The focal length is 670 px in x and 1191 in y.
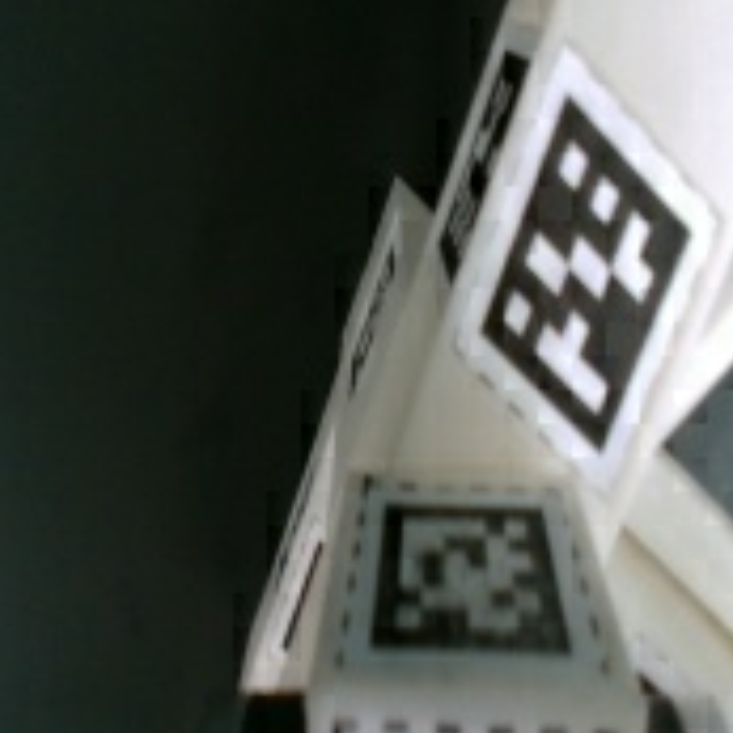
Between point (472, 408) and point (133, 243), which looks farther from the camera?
point (133, 243)

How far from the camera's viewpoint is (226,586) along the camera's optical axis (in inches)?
8.10

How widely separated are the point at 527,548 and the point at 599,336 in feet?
0.07

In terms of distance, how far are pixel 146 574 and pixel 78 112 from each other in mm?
77

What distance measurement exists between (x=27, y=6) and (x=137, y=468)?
7.4 centimetres

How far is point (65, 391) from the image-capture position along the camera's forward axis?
0.642ft

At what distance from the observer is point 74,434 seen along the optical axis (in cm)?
19.8

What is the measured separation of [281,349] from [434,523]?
0.12m

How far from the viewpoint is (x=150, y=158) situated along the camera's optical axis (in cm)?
18.4

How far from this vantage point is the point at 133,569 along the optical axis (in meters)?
0.20

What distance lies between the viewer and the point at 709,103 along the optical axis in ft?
0.26

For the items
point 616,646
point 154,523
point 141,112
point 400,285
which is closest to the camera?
point 616,646

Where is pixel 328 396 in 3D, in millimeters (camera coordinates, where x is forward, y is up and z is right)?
(194, -5, -11)

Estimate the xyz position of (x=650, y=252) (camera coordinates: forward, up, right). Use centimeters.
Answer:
(8.3, 0.8, 3.6)

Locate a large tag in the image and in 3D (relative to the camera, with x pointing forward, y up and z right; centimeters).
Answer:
(574,256), at (8.3, 0.8, 2.6)

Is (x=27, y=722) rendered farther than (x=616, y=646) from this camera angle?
Yes

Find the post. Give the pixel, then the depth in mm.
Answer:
[459, 701], 59 mm

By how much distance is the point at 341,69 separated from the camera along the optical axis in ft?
0.59

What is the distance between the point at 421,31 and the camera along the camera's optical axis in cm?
17.8
